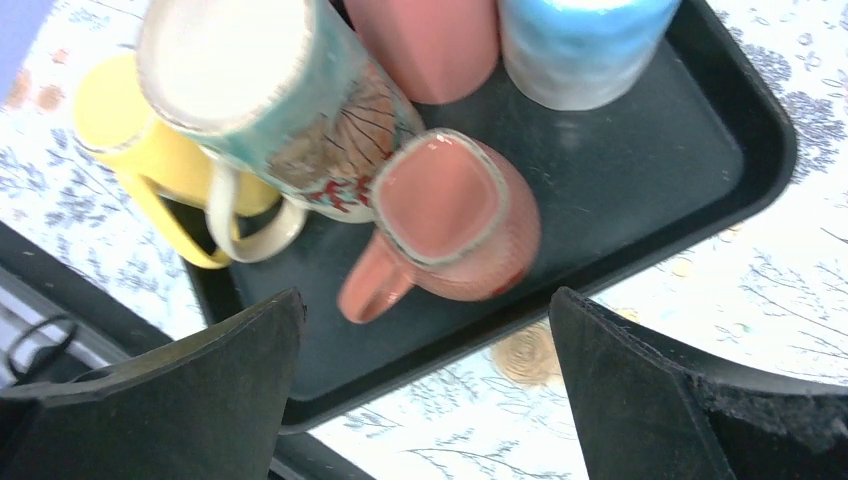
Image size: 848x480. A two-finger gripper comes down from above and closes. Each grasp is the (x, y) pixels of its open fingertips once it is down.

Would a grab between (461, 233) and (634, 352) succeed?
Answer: No

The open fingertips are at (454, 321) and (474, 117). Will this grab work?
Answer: Yes

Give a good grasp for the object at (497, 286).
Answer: [[361, 190], [518, 292]]

